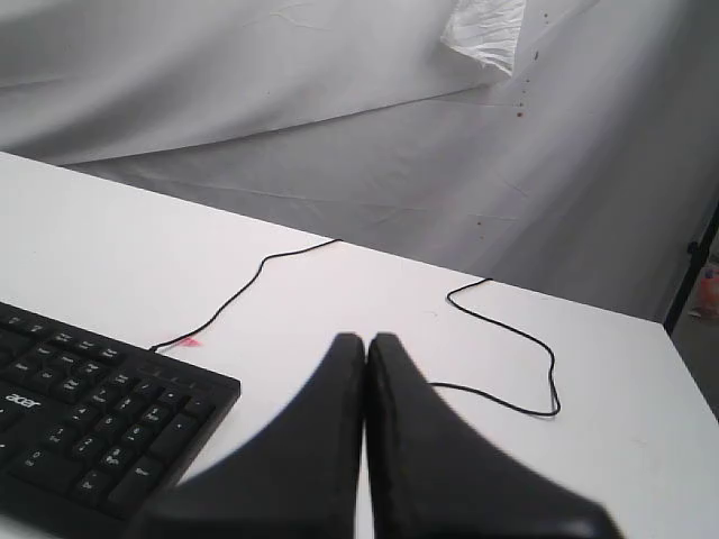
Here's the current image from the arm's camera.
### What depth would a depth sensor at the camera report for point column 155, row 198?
~73.2 cm

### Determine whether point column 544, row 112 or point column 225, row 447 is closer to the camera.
point column 225, row 447

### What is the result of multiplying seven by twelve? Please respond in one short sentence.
Seven multiplied by twelve is eighty-four.

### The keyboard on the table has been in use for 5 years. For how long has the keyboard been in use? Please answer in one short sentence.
The keyboard has been in use for 5 years.

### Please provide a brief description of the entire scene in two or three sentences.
A black keyboard rests at the left of a white table, and lengths of thin black cable lie across the surface. Behind the table hangs a greyish-white sheet with visible creases. The dark fingers of a gripper extend into the view from the bottom.

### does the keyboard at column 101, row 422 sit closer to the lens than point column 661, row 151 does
yes

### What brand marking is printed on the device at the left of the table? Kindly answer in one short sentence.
The marking reads "acer".

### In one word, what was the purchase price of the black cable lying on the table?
Unknown.

